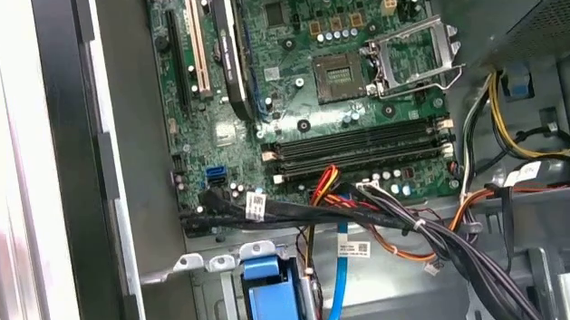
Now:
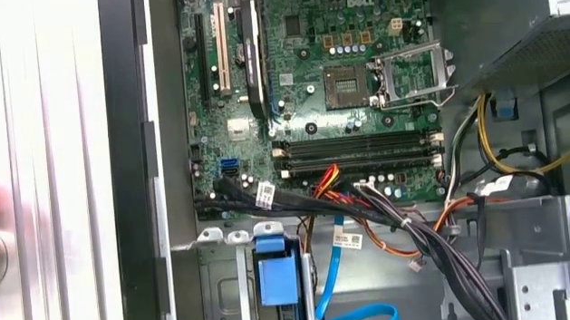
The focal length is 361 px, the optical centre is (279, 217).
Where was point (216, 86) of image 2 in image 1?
[194, 88]
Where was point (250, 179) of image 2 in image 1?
[240, 188]
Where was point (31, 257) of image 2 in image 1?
[9, 291]
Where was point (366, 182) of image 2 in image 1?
[370, 181]
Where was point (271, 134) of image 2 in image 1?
[259, 136]
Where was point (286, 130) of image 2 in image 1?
[276, 129]
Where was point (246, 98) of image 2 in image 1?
[227, 98]
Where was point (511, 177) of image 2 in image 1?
[539, 163]
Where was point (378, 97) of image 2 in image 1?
[375, 85]
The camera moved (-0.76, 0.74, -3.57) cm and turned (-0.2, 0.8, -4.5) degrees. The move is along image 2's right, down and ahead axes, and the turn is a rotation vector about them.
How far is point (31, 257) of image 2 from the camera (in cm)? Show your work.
Same point in image 1: (9, 291)
Lens distortion: small
With the camera's turn undone = (9, 291) rotated by (0.2, -0.8, 4.5) degrees = (-4, 269)
Shift in x = -4 - 31 = -35 px
Pixels from centre = -4 - 279 = -283 px
Depth = (focal length · move right - pixels from centre · move ahead) / shift = (361 · (-0.76) - (-283) · (-3.57)) / (-35) = (-274.36 - 1010.31) / (-35) = -1284.67 / (-35) = 36.7 cm
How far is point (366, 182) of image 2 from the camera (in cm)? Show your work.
Same point in image 1: (370, 181)
Lens distortion: small
With the camera's turn undone = (370, 181) rotated by (0.2, -0.8, 4.5) degrees = (367, 187)
Shift in y = 187 - 182 = 5 px, too small to triangulate
Estimated depth ≈ 33.1 cm
